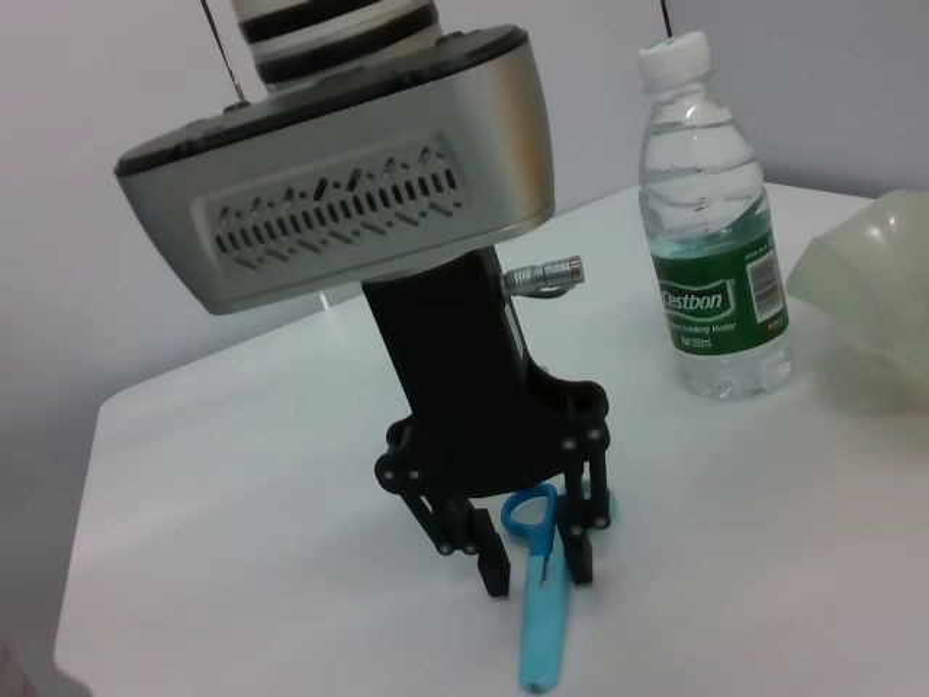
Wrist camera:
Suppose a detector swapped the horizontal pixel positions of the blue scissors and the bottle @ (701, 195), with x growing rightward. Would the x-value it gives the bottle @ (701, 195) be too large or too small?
Too small
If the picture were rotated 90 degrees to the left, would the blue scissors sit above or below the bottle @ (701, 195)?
Below
